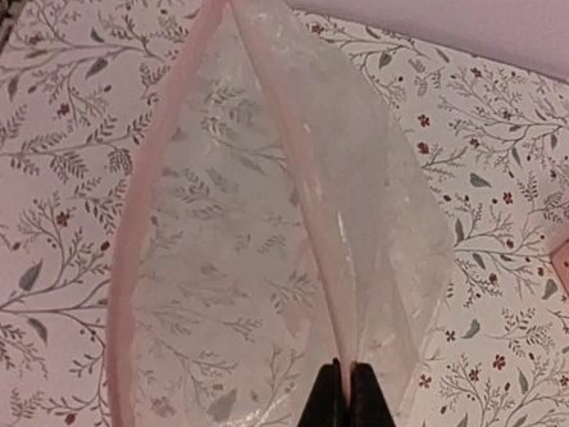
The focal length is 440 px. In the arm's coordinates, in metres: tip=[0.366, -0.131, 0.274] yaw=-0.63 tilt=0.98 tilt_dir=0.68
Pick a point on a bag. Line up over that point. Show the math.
Bag: at (285, 239)
Where the gripper would land: (226, 369)
Gap right in the picture ≈ 0.040 m
Gap up in the picture ≈ 0.112 m
Picture right, in the arm's axes = (cos(yaw), sin(yaw)) = (cos(-0.63), sin(-0.63)) = (0.808, -0.589)
Picture up, in the arm's axes = (-sin(yaw), cos(yaw)) = (0.589, 0.808)
Move = gap right × picture right + gap up × picture up = 0.040 × (0.808, -0.589) + 0.112 × (0.589, 0.808) = (0.098, 0.067) m
New position = tip + move = (0.366, -0.131) + (0.098, 0.067) = (0.464, -0.064) m
Length of the move = √(0.098² + 0.067²) = 0.119 m
Already lined up (within 0.02 m)? 0.119 ≥ 0.02, so no
